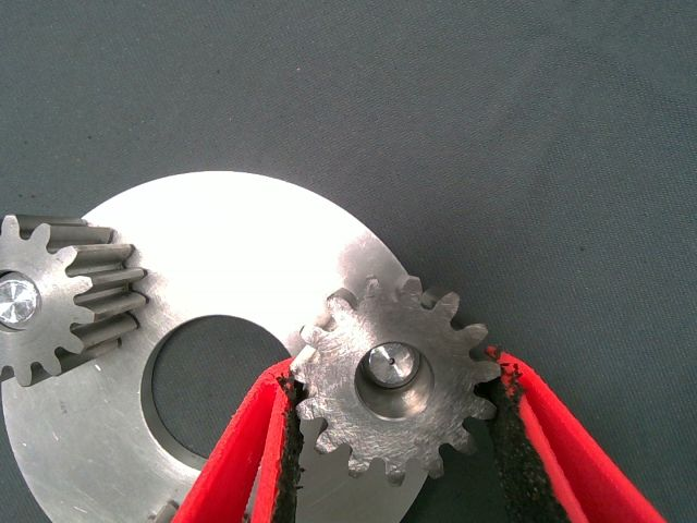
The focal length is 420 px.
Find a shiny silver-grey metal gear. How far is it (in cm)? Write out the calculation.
Pixel: (398, 425)
Endpoints: (306, 391), (498, 366)
Span in pixels = sqrt((498 - 306)^2 + (391 - 366)^2) = 194 px
Physical span ≈ 3.7 cm
Distance = focal length * physical span / span in pixels = 420 * 3.7 / 194 = 8.0 cm
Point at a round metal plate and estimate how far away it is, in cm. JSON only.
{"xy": [253, 247], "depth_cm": 12.9}
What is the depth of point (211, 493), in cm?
6.1
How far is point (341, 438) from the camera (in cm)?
8.0
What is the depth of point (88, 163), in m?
0.14
